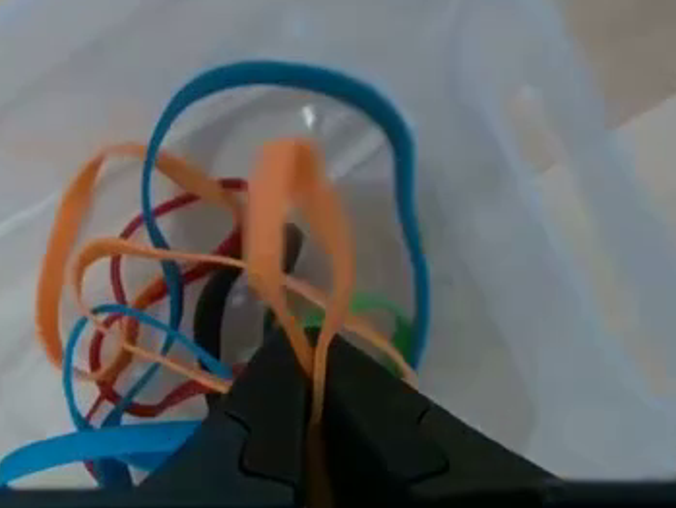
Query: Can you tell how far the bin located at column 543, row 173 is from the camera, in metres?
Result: about 0.170m
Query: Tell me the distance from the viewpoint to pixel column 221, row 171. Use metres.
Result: about 0.170m
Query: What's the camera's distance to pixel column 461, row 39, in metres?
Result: about 0.168m
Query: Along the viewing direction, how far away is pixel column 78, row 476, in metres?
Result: about 0.169m
